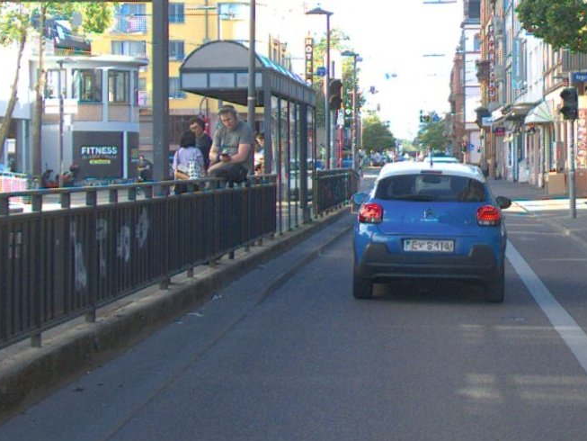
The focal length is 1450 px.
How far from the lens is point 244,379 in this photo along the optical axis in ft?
33.8

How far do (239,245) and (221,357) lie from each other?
775 cm

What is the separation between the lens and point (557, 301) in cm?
1567

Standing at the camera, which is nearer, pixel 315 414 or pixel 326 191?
pixel 315 414

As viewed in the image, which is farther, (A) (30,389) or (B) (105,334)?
(B) (105,334)

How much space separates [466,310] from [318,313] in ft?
5.13

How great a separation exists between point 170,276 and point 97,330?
156 inches

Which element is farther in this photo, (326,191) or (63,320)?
(326,191)

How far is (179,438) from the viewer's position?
8.24 metres

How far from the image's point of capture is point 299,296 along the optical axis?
15.5 m

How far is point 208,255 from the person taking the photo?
53.8 feet

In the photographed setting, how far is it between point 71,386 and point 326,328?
3.76 m

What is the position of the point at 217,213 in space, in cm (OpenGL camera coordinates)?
(-85, 7, -1662)

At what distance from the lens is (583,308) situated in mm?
15013

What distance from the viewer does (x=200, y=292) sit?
1467cm

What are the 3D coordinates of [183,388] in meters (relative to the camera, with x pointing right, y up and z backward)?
(-0.72, -1.06, -9.87)

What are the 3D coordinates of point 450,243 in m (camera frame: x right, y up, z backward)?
(1.66, -0.24, -15.29)

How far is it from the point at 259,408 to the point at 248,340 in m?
3.02

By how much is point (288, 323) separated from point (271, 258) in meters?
5.52

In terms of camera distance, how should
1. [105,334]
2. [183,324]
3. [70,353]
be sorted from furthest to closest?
[183,324], [105,334], [70,353]

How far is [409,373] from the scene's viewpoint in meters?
10.7

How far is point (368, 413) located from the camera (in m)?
8.94

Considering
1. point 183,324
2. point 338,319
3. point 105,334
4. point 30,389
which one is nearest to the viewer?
point 30,389
